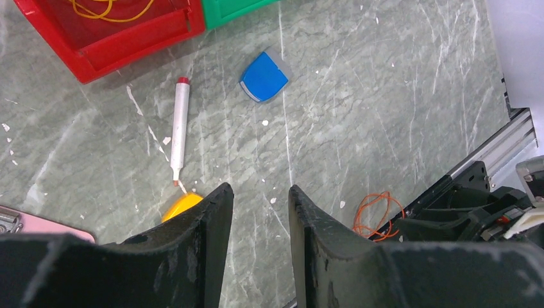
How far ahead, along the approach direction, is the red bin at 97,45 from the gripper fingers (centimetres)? 12.3 centimetres
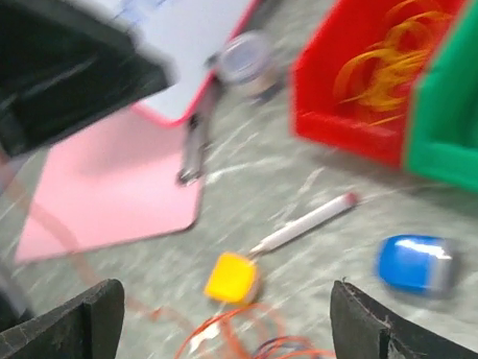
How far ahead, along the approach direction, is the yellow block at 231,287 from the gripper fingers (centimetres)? 14.5 centimetres
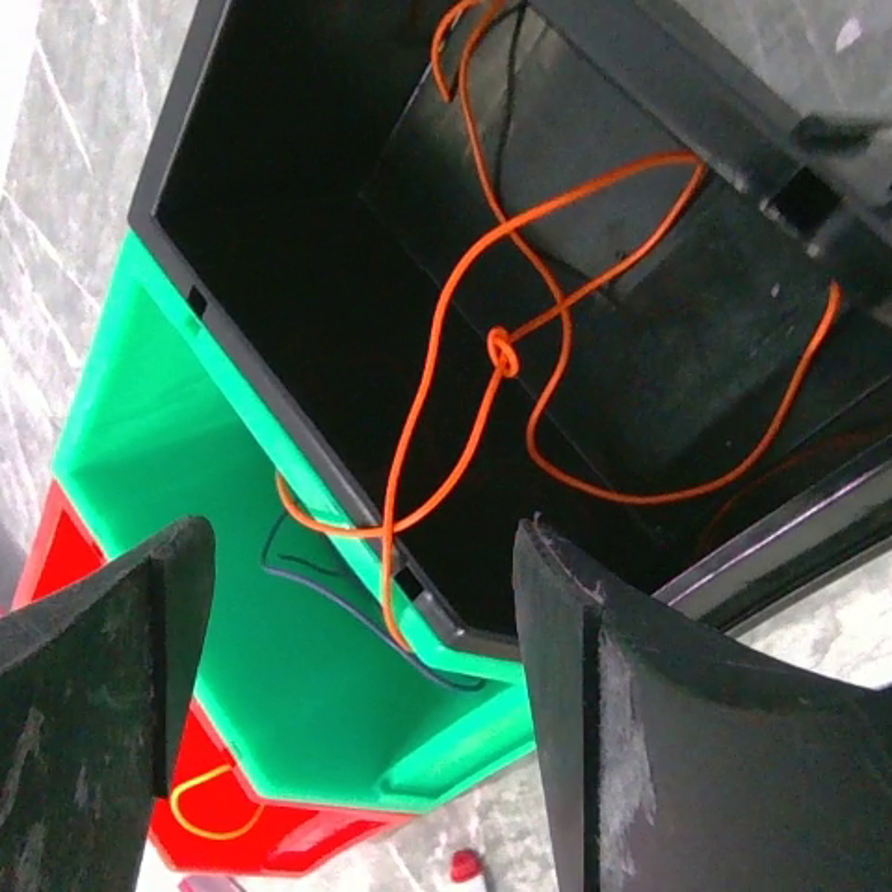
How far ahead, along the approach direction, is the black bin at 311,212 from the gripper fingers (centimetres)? 12.7 centimetres
